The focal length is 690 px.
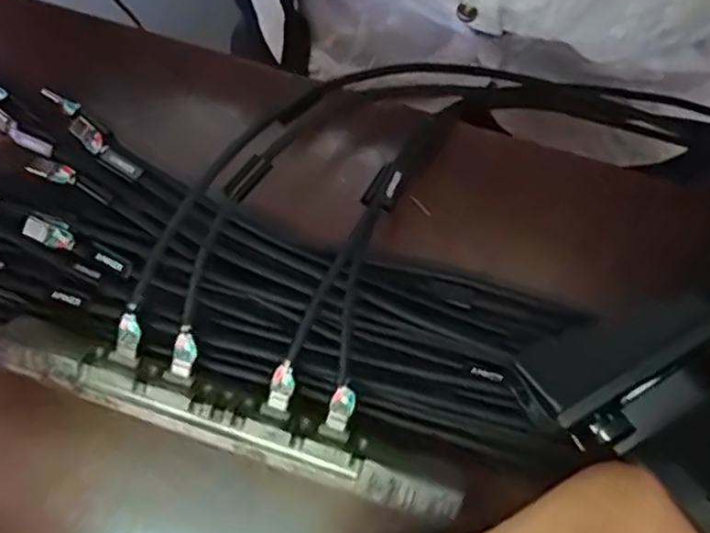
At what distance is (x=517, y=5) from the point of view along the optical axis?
0.273 m

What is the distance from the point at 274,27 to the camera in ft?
1.419

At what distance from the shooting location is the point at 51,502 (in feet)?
0.904

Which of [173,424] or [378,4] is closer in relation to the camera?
[173,424]

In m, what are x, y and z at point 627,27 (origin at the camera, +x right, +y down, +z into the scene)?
(0.111, -0.098, 0.279)

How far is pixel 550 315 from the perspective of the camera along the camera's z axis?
262mm

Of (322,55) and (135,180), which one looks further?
(322,55)

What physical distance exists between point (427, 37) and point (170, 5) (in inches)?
54.97

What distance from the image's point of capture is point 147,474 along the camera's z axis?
28.9cm

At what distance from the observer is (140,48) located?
0.301m

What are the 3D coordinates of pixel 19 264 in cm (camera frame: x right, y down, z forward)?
(-13.5, -0.1, 27.7)

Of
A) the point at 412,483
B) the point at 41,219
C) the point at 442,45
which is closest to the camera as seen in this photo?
the point at 412,483

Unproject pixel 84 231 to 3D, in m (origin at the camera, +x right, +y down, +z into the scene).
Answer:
(-0.107, -0.014, 0.271)

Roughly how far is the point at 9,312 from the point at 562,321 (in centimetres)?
21.3

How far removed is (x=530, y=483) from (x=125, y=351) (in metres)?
0.155

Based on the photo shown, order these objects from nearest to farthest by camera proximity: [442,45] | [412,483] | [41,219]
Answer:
[412,483] < [41,219] < [442,45]

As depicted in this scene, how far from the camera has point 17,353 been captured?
0.255 meters

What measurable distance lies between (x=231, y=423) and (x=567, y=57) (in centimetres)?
25.9

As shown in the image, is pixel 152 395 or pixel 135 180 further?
pixel 135 180

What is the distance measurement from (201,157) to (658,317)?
193mm

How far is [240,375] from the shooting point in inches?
10.39

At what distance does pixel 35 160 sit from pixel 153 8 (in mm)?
1463

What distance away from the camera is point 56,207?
0.902ft
